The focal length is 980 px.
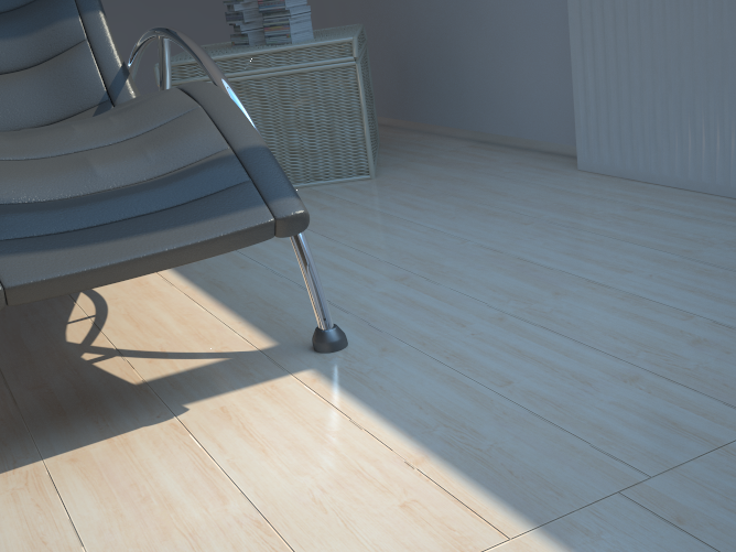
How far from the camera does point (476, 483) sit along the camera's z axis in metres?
1.46

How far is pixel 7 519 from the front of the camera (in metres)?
1.55

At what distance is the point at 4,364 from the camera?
2242mm

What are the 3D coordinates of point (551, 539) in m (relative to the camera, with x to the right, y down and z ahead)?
(0.25, 0.35, 1.30)

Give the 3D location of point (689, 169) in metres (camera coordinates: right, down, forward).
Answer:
(0.93, -0.31, 2.85)

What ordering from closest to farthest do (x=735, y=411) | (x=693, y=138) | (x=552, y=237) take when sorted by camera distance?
(x=735, y=411) < (x=552, y=237) < (x=693, y=138)

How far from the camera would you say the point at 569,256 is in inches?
96.1

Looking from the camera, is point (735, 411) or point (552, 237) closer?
point (735, 411)

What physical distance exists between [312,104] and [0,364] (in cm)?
168

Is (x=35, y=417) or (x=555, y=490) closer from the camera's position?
(x=555, y=490)

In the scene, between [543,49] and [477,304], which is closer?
[477,304]

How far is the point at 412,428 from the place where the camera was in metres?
1.66

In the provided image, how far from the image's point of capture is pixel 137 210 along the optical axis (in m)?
1.79

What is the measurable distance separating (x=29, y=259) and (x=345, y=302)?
2.86 ft

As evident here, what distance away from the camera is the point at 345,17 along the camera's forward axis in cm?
481

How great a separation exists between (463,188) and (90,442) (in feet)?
5.94

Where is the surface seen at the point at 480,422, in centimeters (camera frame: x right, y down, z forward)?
(19, 25, 165)

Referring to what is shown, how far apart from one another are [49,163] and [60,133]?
128 millimetres

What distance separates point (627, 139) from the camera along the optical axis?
10.0 ft

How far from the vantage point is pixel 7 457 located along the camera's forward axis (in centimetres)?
176

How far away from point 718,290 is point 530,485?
87 cm

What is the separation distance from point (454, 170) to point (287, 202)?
1.85m

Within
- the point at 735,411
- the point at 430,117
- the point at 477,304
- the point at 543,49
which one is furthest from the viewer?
the point at 430,117
